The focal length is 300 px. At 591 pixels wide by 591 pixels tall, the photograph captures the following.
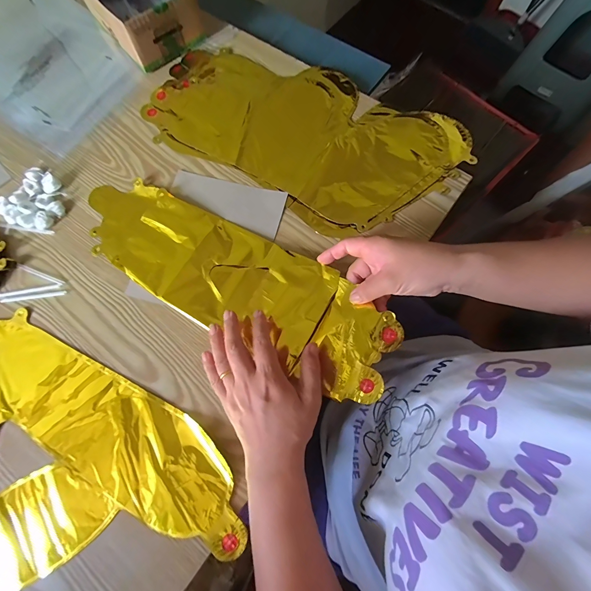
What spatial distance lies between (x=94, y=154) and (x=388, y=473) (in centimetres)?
56.9

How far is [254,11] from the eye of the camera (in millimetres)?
567

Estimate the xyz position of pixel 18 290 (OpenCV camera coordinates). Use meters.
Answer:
(-0.361, -0.007, 0.389)

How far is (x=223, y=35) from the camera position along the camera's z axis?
515 millimetres

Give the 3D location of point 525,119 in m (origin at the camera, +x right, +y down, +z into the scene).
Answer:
(1.231, -0.939, 1.598)

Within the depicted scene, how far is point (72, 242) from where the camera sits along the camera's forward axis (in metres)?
0.408

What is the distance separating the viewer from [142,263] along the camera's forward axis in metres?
0.391

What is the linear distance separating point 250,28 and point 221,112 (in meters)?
0.264

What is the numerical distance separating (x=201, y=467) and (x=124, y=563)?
113 mm

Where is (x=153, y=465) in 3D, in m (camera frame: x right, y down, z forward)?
(-0.154, 0.184, 0.323)

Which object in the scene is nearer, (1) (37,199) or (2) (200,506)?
(2) (200,506)

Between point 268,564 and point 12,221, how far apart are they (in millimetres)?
515

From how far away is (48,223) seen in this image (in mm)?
411

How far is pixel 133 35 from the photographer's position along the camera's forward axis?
0.442 metres

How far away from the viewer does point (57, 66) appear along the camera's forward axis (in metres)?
0.502

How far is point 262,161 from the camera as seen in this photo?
43.2 cm

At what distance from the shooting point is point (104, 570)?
0.298 m

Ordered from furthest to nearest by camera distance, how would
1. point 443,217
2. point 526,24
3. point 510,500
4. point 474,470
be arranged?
point 526,24
point 443,217
point 474,470
point 510,500

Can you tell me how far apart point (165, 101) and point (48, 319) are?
14.37 inches

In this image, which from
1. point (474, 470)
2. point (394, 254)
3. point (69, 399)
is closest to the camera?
point (474, 470)

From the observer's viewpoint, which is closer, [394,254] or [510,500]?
[510,500]

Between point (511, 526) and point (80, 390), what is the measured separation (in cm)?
41.7

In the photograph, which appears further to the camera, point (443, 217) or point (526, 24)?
point (526, 24)
